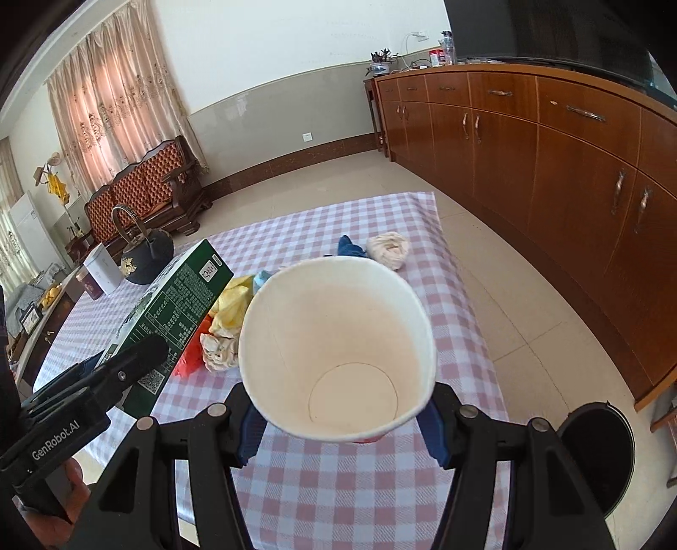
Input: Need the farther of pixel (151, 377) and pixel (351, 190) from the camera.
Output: Of pixel (151, 377) and pixel (351, 190), the more distant from the viewpoint is pixel (351, 190).
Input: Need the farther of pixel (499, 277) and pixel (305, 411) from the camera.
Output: Of pixel (499, 277) and pixel (305, 411), the more distant from the viewpoint is pixel (499, 277).
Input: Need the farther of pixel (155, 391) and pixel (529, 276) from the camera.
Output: Of pixel (155, 391) and pixel (529, 276), the more distant from the viewpoint is pixel (529, 276).
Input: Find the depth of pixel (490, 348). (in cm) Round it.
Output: From where the picture was taken, pixel (490, 348) is about 66 centimetres away.
